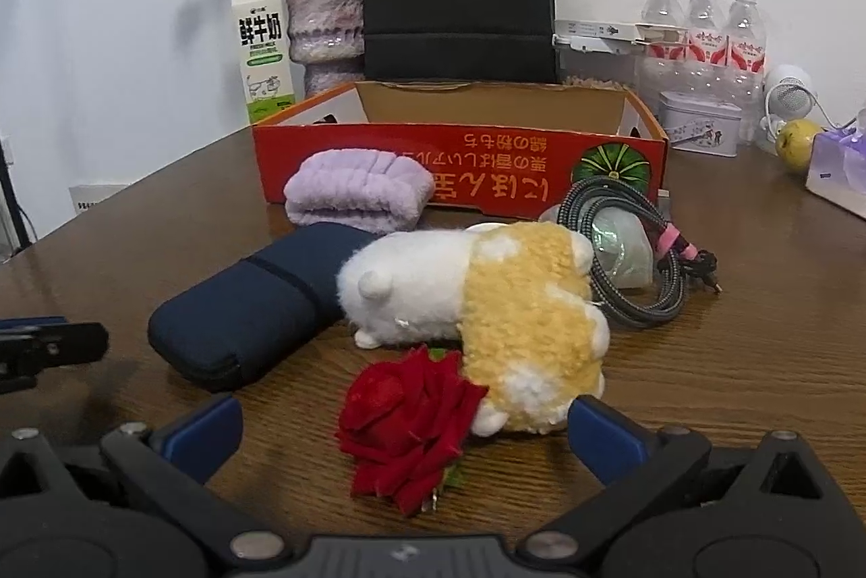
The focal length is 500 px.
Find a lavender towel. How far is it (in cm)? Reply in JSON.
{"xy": [369, 190], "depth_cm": 33.4}
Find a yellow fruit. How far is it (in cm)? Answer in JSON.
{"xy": [796, 135], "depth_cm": 43.9}
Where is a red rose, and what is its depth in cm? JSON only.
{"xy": [407, 416], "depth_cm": 15.9}
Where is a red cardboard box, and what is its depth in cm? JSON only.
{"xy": [504, 147], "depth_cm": 34.1}
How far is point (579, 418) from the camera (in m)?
0.123
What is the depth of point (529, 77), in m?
0.585
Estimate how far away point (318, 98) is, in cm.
49.3
